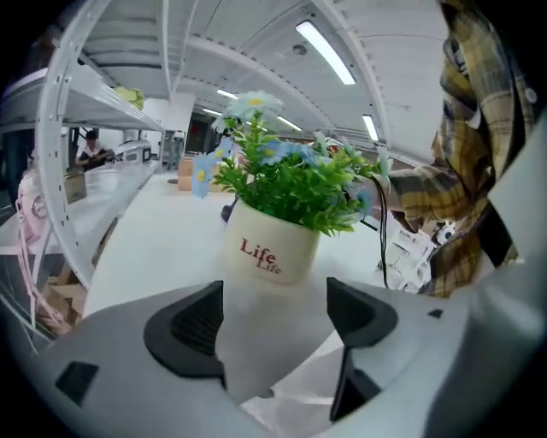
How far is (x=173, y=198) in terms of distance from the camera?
0.258m

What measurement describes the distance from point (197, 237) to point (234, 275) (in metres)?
0.089

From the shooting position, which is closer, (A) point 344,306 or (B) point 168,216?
(A) point 344,306

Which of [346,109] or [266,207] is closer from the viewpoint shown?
[266,207]

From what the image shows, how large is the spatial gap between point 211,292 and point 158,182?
44.3 centimetres

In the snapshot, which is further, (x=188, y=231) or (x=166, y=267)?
(x=188, y=231)

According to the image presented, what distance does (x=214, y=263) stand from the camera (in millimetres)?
143

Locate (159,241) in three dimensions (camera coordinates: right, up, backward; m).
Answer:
(-0.158, -0.031, -0.140)

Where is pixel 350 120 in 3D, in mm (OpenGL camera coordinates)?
(2202, 2909, -2937)

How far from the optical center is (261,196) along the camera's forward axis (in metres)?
0.137

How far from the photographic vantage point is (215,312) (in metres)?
0.064

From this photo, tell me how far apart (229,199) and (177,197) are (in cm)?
13.6

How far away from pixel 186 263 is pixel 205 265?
23 mm

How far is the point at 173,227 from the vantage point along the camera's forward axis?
176 millimetres

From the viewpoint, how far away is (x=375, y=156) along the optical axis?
11.421ft

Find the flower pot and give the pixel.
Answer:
(272, 251)

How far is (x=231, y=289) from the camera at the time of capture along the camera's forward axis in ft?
0.391

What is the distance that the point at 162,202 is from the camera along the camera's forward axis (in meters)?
0.228
